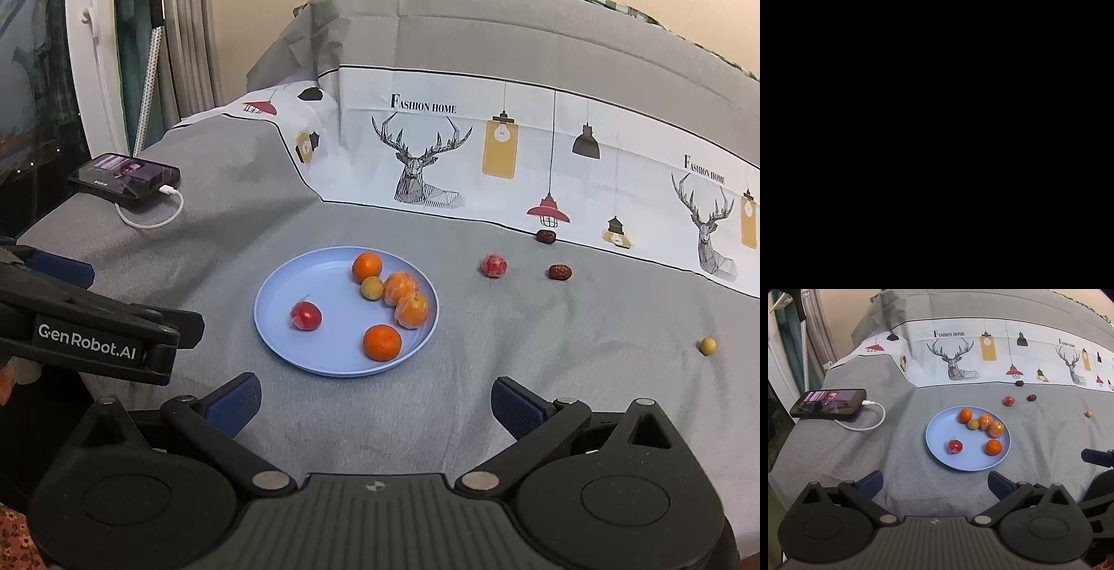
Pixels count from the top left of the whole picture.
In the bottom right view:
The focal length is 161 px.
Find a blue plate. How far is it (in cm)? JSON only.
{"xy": [941, 440], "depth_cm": 37.4}
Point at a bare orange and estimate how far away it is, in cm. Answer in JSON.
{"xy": [965, 415], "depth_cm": 39.9}
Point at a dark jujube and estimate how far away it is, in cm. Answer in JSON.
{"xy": [1031, 397], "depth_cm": 45.8}
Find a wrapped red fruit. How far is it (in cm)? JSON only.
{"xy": [954, 446], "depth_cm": 34.0}
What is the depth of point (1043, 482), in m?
0.273
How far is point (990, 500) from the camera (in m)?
0.275
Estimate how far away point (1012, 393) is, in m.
0.496
